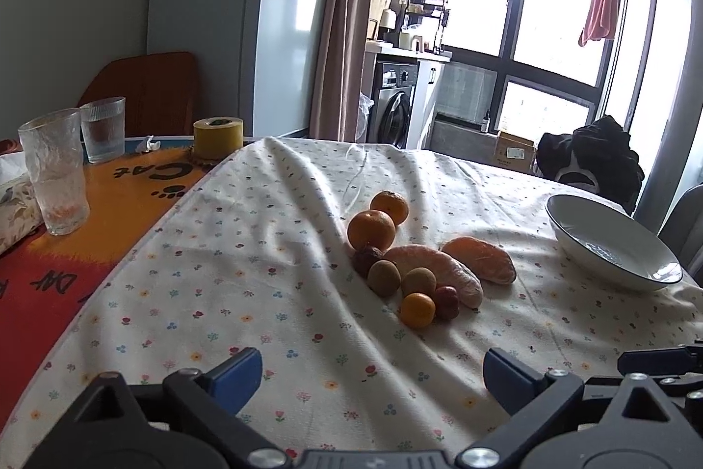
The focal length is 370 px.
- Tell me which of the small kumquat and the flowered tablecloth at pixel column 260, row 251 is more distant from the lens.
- The flowered tablecloth is further.
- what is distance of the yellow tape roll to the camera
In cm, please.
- That's 48 centimeters.
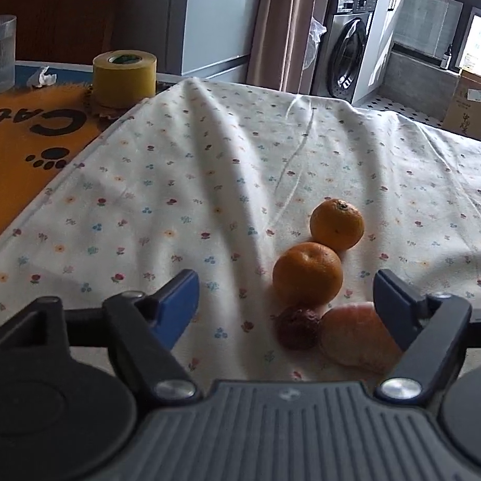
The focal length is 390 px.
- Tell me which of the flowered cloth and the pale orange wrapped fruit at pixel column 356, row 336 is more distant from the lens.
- The flowered cloth is further.
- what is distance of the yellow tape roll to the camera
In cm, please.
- That's 40 centimeters.
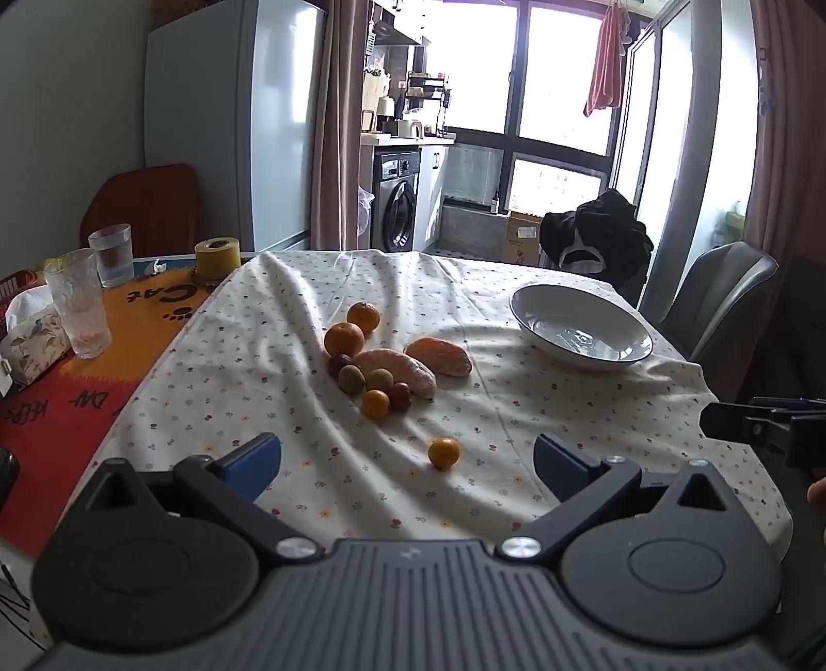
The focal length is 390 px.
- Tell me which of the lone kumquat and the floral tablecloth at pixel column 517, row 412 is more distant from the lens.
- The floral tablecloth is further.
